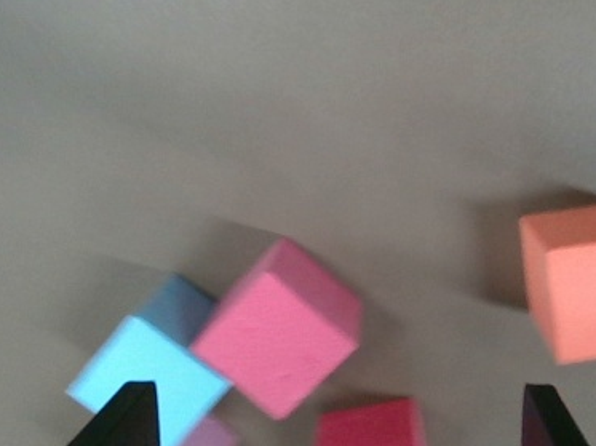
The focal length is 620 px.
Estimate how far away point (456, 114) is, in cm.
34.5
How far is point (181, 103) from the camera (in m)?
0.343
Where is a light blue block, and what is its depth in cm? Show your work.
Location: (141, 352)
Edge pixels: (116, 328), (211, 406)
Size in the image = sqrt((211 - 116)^2 + (406 - 328)^2) = 123 px
Real size ≈ 6.3 cm
Distance from the camera = focal length * real size / size in the image = 620 * 6.3 / 123 = 31.8 cm
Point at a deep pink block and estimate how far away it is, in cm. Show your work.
Location: (280, 333)
Edge pixels: (235, 386), (329, 275)
Size in the image = sqrt((329 - 235)^2 + (386 - 275)^2) = 145 px
Real size ≈ 7.9 cm
Distance from the camera = focal length * real size / size in the image = 620 * 7.9 / 145 = 33.8 cm
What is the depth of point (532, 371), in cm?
38.4
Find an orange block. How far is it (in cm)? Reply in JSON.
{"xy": [595, 261], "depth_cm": 30.1}
